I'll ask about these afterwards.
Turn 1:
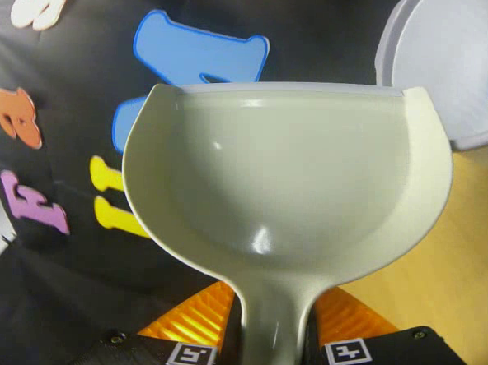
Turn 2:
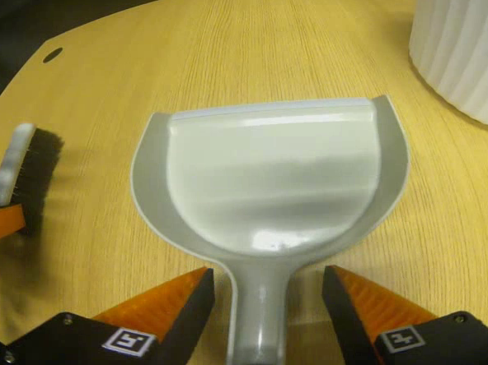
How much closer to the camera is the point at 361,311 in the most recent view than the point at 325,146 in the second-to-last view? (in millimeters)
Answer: 73 mm
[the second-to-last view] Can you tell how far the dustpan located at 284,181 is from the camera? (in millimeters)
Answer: 168 mm
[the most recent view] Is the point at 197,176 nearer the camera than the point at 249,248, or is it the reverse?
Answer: the point at 249,248
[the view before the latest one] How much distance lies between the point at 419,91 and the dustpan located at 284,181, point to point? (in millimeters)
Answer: 128 mm
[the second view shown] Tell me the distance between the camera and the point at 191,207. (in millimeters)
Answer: 193 mm
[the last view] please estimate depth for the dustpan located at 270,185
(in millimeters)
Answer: 188 mm
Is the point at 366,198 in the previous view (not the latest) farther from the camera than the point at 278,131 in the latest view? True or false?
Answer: false
